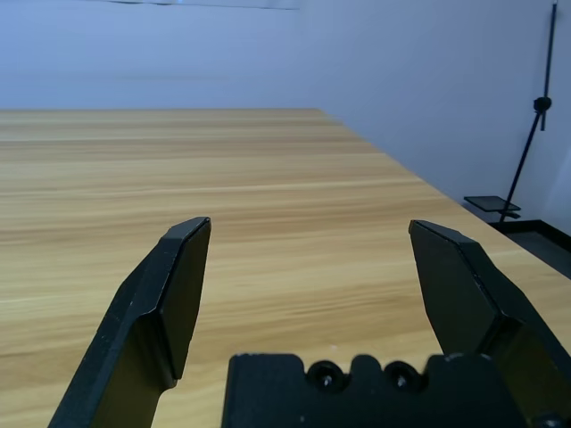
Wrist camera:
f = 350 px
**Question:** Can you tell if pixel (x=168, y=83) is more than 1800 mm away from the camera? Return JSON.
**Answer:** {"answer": false}

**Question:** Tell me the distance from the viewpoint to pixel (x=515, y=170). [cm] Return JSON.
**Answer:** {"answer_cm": 141.3}

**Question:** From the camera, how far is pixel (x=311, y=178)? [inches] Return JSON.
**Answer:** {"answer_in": 17.8}

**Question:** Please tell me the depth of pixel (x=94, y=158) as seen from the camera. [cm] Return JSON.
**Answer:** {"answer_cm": 48.5}

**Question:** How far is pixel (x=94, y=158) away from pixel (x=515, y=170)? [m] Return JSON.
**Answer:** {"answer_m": 1.526}

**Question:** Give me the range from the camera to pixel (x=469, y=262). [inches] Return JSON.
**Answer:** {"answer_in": 3.7}

